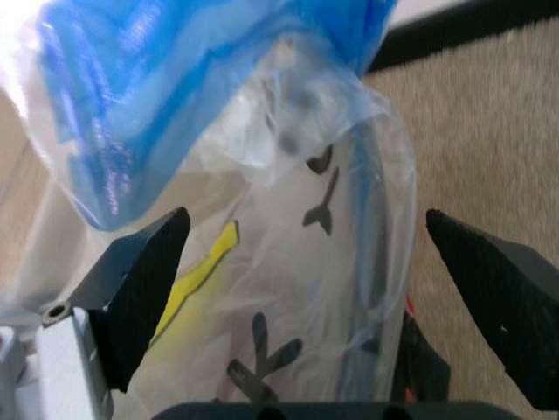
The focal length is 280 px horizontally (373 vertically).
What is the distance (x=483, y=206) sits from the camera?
1.002ft

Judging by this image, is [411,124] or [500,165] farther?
[411,124]

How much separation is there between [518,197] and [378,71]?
225 millimetres

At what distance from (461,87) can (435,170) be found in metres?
0.089

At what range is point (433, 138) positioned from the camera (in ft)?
1.184

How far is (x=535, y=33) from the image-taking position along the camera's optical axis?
326 millimetres

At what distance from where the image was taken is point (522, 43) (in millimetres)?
331

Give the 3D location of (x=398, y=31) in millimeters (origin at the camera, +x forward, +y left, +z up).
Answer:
(387, -165, 185)

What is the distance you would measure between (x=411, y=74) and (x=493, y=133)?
0.406ft

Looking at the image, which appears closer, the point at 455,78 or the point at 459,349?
the point at 459,349

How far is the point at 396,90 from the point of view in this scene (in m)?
0.407

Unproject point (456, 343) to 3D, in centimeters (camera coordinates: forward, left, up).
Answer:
(27.6, -17.4, -9.6)

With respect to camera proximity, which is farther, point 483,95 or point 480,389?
point 483,95

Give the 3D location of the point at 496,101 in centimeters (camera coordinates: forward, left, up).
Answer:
(33.1, -25.7, 9.8)

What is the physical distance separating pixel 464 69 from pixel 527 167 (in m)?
0.124

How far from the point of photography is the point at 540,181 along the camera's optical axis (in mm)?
286

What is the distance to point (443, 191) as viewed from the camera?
1.099ft

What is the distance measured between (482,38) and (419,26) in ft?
0.249

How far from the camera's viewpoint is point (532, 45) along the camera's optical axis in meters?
0.325

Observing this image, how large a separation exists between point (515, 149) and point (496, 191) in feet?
0.137

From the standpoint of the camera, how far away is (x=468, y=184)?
1.053 feet
